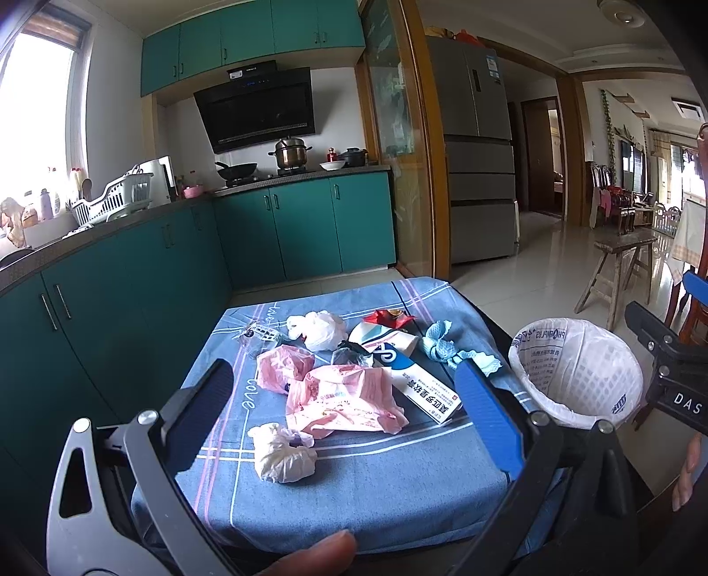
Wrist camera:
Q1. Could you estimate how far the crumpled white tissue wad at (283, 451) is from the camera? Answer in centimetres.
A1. about 23.0 cm

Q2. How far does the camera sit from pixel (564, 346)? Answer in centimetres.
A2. about 41.8 cm

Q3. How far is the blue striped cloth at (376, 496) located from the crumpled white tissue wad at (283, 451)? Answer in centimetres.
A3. about 10.4 cm

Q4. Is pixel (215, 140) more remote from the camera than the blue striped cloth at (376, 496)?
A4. yep

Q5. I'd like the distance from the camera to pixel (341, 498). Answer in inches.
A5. about 8.2 in

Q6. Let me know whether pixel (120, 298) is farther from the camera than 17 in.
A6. yep

